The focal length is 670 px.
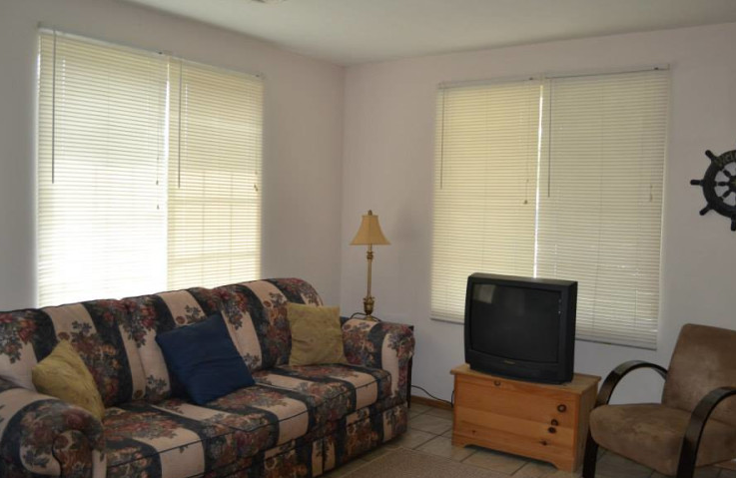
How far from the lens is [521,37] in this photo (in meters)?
4.22

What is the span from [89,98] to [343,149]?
218cm

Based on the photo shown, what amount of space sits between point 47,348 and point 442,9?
257 cm

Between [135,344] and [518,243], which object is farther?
[518,243]

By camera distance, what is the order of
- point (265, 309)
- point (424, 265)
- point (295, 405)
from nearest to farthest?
point (295, 405), point (265, 309), point (424, 265)

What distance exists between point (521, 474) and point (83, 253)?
261 centimetres

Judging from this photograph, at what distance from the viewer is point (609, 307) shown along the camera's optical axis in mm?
4159

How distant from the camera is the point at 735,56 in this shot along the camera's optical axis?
12.4ft

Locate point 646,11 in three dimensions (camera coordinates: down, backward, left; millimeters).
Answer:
(-1218, -3584, -1491)

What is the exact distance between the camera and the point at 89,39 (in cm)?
348

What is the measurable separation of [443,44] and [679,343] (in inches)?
92.5

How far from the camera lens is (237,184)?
4.39 m

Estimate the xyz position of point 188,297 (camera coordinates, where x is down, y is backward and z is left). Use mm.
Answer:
(320, -3663, 977)

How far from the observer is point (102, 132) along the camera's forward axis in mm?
3559

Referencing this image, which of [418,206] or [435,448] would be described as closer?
[435,448]

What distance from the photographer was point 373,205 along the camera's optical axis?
512 cm

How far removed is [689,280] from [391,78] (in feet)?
8.14

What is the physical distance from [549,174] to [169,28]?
2503 mm

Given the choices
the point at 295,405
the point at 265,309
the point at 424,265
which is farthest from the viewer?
the point at 424,265

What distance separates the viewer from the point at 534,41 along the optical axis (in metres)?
4.32

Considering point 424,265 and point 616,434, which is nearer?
point 616,434

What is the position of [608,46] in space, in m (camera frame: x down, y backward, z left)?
(-1.19, -4.13, -1.48)

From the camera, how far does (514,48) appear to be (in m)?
4.46
